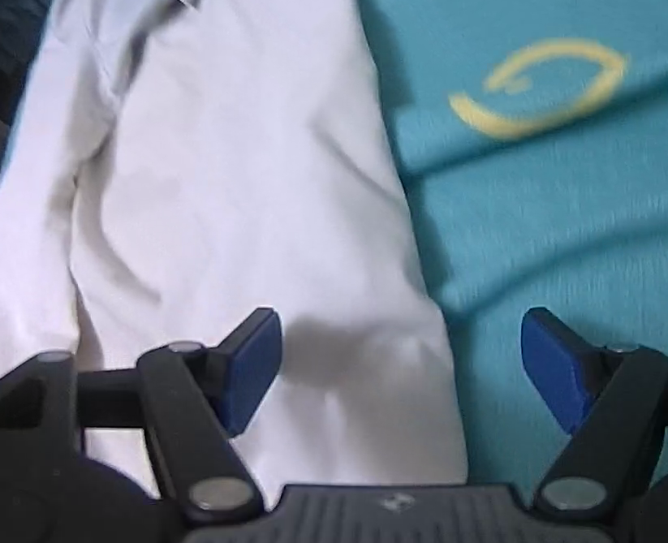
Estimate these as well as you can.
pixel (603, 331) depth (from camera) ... 6.8in.
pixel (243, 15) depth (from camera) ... 11.4in.
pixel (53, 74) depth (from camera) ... 16.4in.
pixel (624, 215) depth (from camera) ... 6.9in.
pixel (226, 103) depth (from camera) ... 10.4in.
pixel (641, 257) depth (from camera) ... 6.8in.
